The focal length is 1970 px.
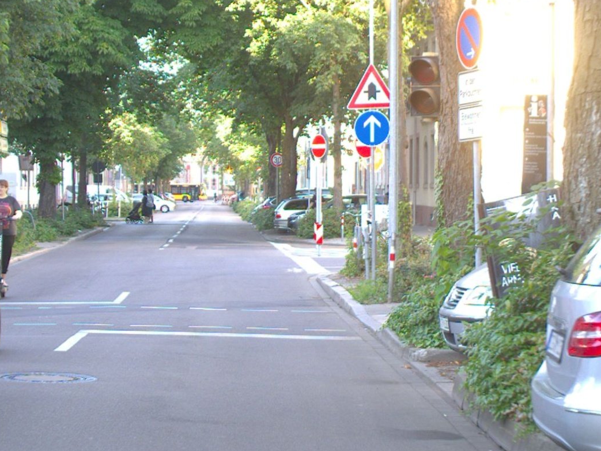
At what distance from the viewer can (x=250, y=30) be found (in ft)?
221

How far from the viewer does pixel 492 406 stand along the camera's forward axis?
39.9 feet

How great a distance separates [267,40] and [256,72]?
24.3 feet

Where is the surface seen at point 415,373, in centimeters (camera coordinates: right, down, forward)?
(102, 130, 1751)

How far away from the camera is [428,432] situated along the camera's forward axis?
514 inches

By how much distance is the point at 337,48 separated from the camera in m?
63.9

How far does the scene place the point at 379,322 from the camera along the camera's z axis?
2536cm

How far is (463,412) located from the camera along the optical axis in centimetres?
1429

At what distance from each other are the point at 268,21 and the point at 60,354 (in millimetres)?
49801

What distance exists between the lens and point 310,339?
844 inches

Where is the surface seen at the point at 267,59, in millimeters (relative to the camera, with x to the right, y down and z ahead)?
(-1177, -5782, 69124)

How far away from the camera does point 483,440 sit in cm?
1274

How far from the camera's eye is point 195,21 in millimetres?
71383

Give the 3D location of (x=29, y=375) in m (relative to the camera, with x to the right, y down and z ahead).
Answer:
(-2.21, 1.21, 16.00)
